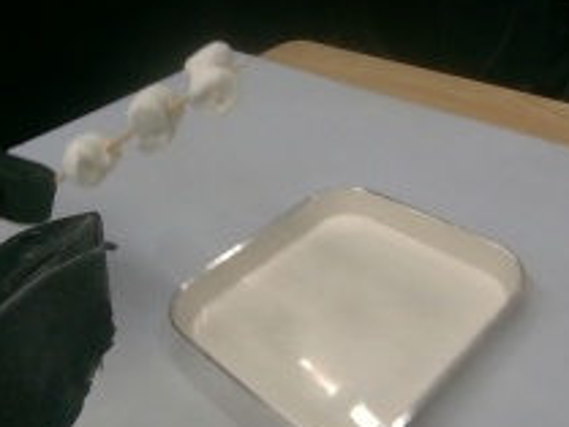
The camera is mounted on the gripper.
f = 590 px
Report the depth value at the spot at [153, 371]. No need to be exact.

0.32 metres.

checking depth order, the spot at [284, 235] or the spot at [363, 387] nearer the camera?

The spot at [363, 387].

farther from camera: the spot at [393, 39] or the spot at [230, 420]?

The spot at [393, 39].

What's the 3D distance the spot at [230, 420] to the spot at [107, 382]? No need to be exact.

0.08 metres.

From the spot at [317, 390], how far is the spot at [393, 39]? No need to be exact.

1.44 metres.

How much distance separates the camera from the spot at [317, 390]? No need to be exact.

0.28 metres.

